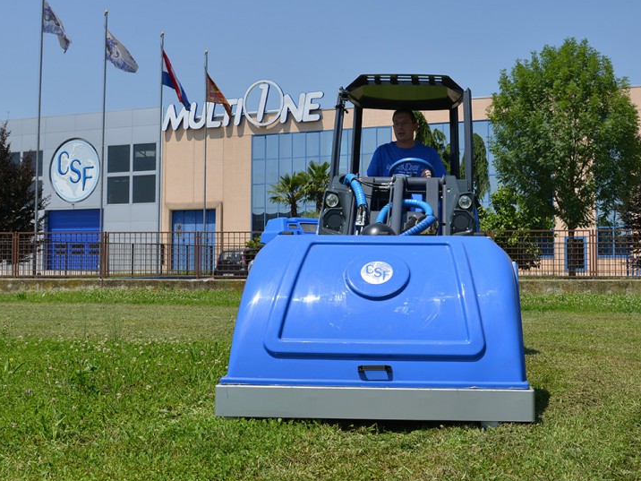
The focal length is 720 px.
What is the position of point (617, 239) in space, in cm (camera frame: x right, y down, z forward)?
(779, -3, 1849)

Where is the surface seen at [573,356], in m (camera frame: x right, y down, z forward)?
(2.24, 1.02, 6.26)

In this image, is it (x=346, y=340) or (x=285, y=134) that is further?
(x=285, y=134)

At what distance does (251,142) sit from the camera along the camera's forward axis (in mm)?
48918

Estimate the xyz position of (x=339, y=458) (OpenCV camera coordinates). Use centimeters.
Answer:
(8, 95, 315)

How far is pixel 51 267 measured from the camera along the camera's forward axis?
75.4 feet

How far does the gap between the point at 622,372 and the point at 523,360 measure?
2167 mm

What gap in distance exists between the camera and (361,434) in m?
3.51

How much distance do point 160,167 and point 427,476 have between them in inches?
1930

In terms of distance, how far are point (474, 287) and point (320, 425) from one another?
1.06 meters

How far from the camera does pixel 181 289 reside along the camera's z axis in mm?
19367

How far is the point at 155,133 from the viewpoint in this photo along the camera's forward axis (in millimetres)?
51188

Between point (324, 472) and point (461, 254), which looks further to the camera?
point (461, 254)

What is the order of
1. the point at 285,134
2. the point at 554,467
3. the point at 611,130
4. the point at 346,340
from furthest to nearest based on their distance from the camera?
the point at 285,134 > the point at 611,130 > the point at 346,340 > the point at 554,467

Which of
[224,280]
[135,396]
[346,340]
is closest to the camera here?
[346,340]

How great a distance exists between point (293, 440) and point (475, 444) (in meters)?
0.85

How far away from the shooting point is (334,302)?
3.74m

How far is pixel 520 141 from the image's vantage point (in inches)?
1085

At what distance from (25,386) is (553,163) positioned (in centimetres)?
2494

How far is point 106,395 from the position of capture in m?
4.49

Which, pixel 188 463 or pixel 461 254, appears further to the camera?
pixel 461 254

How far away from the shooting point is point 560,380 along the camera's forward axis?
5.02m

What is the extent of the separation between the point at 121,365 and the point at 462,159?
3.25 meters
